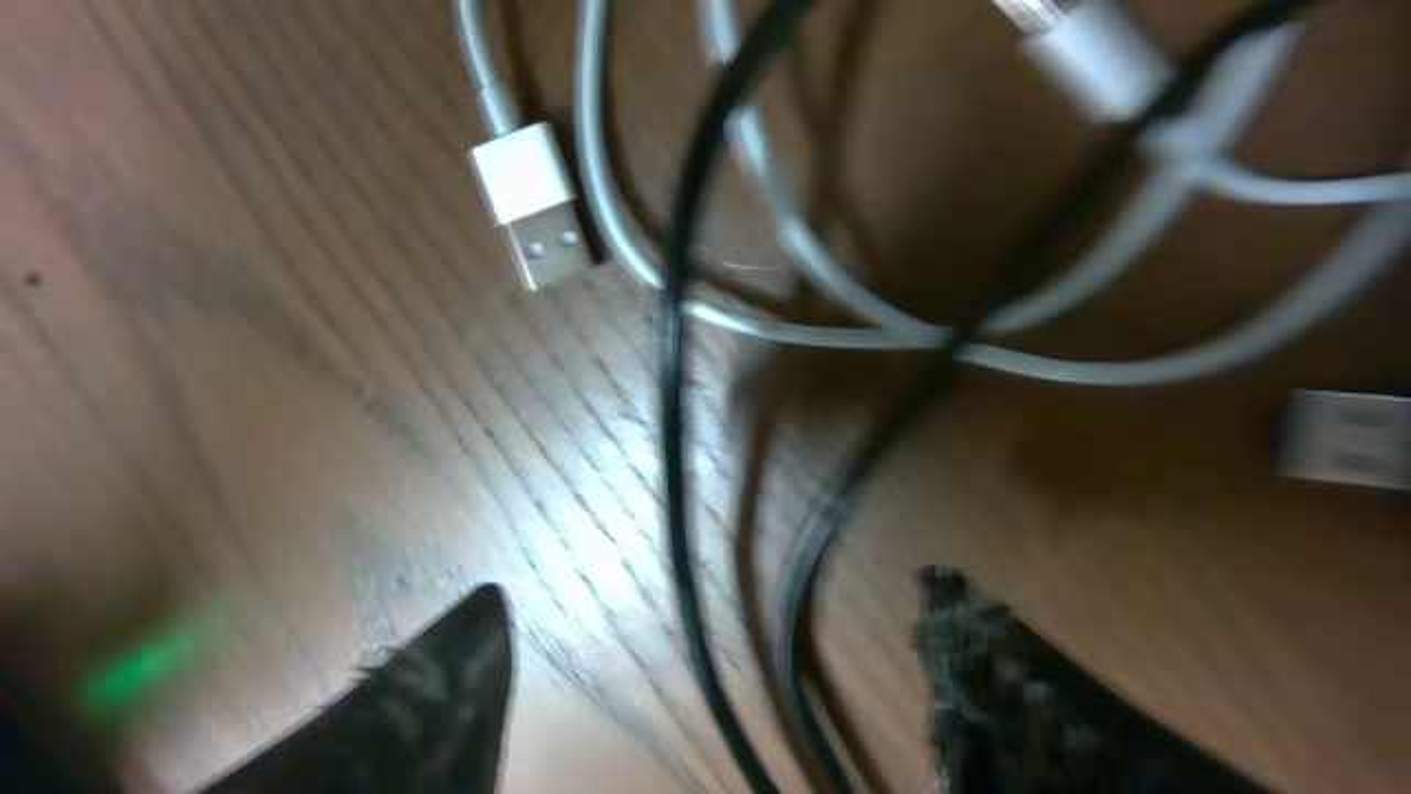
Before the grasp: does the white USB plug at (516, 164) fit within a 2.9 centimetres grip aperture? True or false?
true
How long is the white USB plug at (516, 164), as best you can tell in centimeters? Round it.
It comes to about 3 centimetres.
At what distance from the camera does the white USB plug at (516, 164) appear in centimeters? Round it.
Maybe 12 centimetres.
